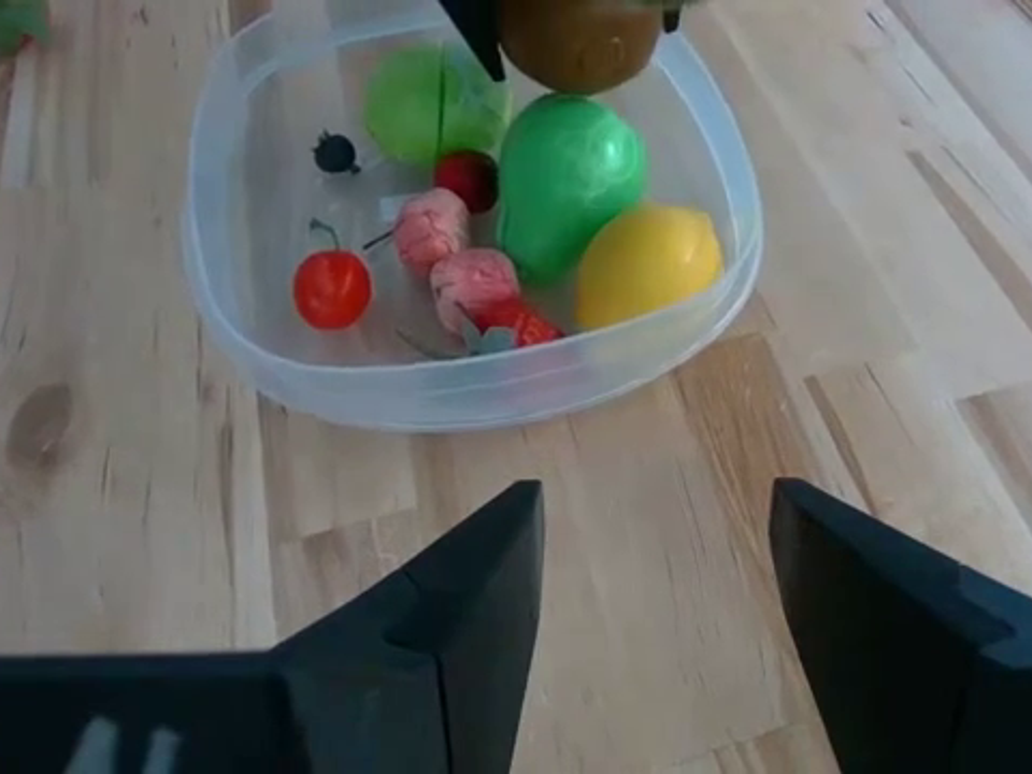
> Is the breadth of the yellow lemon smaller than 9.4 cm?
yes
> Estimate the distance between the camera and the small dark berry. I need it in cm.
approximately 26.4 cm
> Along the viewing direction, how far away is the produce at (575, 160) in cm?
approximately 22.4 cm
